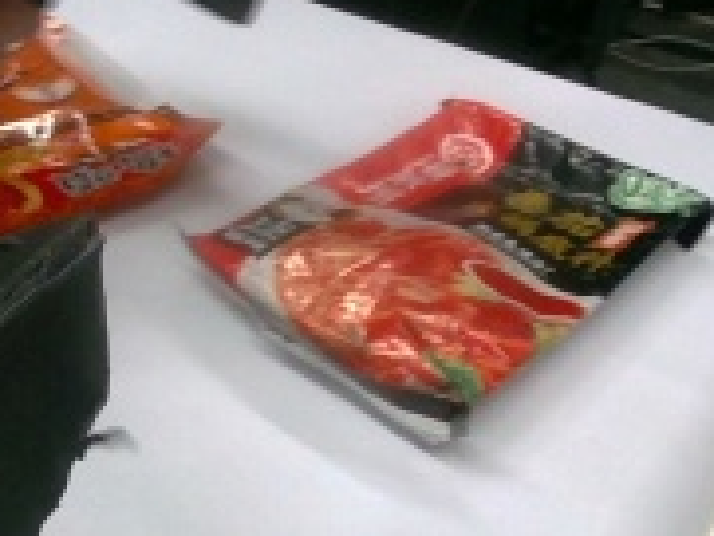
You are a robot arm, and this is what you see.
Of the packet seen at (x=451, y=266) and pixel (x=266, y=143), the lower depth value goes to the packet seen at (x=451, y=266).
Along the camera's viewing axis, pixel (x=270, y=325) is 33 cm out.
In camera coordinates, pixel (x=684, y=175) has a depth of 46 cm.
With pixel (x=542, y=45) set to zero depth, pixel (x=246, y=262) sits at -148 cm.
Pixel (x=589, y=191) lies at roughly 41 cm from the camera.
